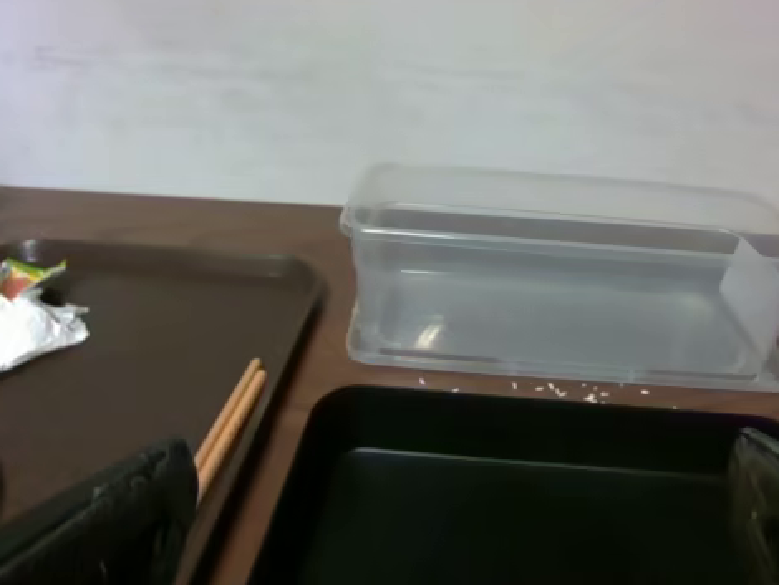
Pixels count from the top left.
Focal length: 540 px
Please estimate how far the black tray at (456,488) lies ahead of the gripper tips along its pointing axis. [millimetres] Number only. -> 149
